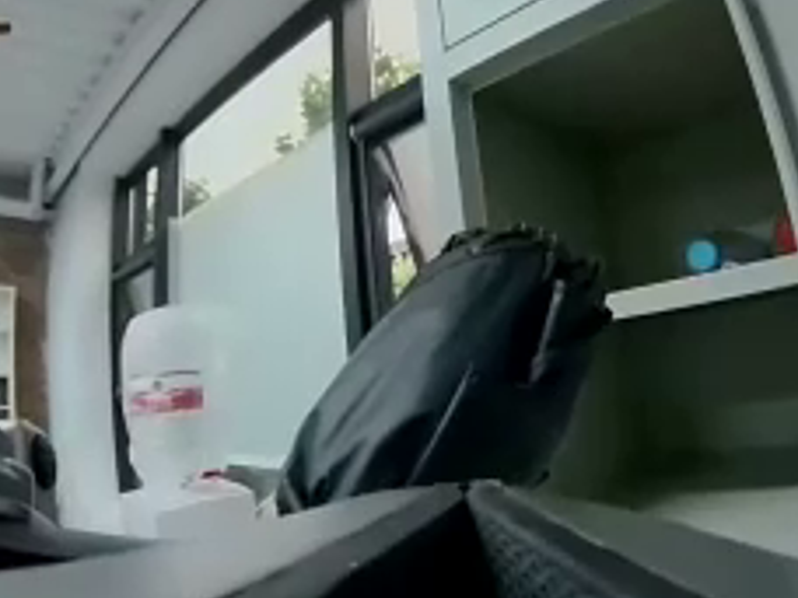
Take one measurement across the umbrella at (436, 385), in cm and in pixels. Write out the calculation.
True size ≈ 7.5 cm
Edges: (367, 336), (552, 468)
Size in pixels = √((552 − 367)² + (468 − 336)²) = 227 px
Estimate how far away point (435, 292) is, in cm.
17.8
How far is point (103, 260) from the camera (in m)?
3.204
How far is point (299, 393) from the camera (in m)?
1.764
